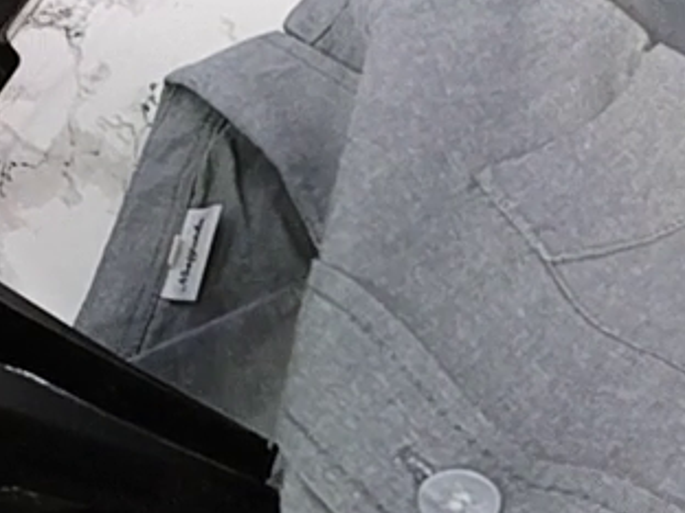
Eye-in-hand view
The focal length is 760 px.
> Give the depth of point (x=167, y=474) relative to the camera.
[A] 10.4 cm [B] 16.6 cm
[A] 10.4 cm
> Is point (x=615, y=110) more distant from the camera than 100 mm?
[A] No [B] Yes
[B] Yes
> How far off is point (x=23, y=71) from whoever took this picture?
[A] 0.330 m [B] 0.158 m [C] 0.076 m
[A] 0.330 m
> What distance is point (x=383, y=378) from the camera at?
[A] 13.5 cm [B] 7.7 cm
[A] 13.5 cm
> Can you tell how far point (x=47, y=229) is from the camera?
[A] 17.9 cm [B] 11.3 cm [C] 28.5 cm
[C] 28.5 cm
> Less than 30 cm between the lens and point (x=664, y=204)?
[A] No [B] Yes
[B] Yes
